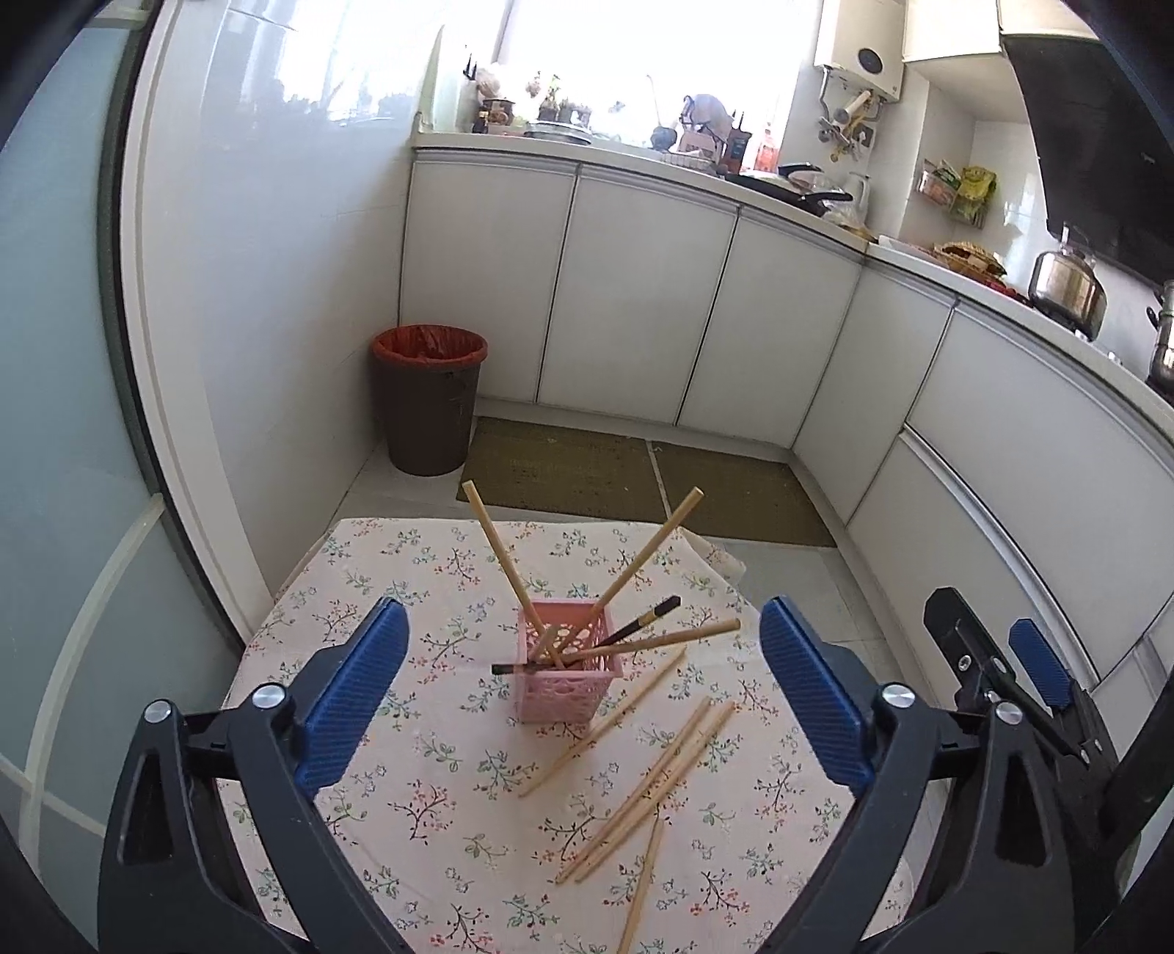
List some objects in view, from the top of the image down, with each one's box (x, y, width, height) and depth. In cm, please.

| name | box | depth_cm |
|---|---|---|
| black frying pan | [727, 164, 127, 53] | 99.4 |
| brown trash can | [371, 324, 116, 152] | 86.9 |
| green floor mat | [462, 418, 203, 105] | 113.8 |
| green floor mat | [653, 443, 182, 104] | 122.0 |
| pink plastic basket | [512, 600, 111, 124] | 34.2 |
| wooden chopstick | [575, 701, 160, 182] | 35.5 |

